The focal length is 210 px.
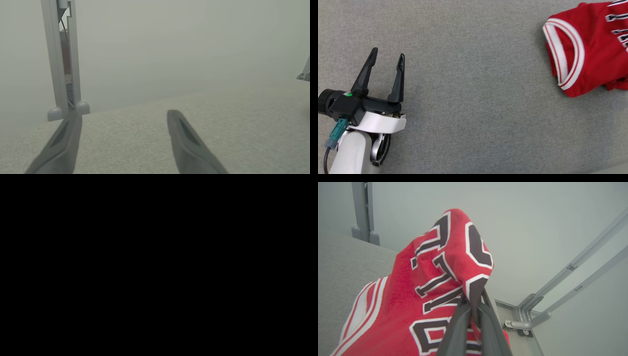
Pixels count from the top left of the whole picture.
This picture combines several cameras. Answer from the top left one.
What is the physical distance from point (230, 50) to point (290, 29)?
294 mm

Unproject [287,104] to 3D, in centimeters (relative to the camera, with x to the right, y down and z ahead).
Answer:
(23.0, 3.1, 39.9)

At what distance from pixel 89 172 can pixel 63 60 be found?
39.8cm

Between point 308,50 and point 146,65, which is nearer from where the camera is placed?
point 146,65

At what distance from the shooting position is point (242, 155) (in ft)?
0.806

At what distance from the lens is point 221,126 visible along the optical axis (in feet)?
0.987

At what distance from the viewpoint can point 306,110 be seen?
0.380 meters

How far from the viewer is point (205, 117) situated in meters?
0.324

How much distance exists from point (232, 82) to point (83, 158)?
2.465 ft

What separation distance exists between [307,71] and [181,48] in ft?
2.251

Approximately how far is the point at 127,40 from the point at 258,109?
366 millimetres

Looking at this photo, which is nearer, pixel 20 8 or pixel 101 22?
pixel 20 8

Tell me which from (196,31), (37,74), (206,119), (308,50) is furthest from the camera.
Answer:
(308,50)

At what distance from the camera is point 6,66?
451 millimetres

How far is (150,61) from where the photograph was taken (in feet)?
2.131

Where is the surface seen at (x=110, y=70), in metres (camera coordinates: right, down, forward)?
(-0.126, -0.047, 0.597)

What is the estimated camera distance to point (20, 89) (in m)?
0.485

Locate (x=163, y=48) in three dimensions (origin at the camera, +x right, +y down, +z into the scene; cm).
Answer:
(2.5, -11.3, 65.6)

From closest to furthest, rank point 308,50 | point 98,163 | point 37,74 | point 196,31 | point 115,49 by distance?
1. point 98,163
2. point 37,74
3. point 115,49
4. point 196,31
5. point 308,50

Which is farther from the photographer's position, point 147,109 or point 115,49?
point 115,49

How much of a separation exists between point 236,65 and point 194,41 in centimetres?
23.1

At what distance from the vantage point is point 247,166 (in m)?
0.229

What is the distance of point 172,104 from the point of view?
1.214 ft
